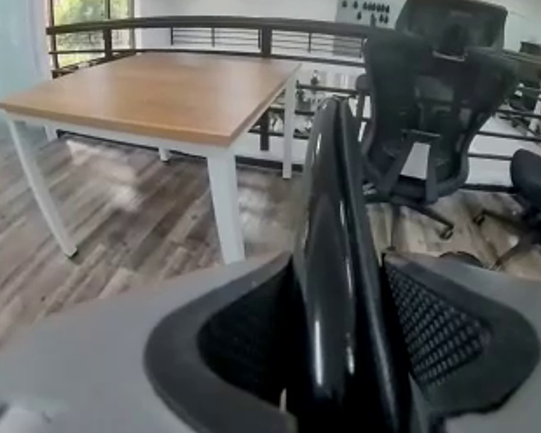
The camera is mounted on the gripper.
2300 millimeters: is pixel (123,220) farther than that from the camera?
No.
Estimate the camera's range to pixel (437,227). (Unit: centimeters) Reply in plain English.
Pixel (437,227) lies at roughly 134.4 centimeters from the camera.
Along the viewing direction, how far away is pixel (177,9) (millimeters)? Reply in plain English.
From where the picture was taken, pixel (177,9) is about 5056 millimeters away.
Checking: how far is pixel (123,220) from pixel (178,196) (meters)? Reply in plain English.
As the crow flies, pixel (123,220) to pixel (178,196) is 0.348 meters.
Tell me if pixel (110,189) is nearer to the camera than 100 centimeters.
No.
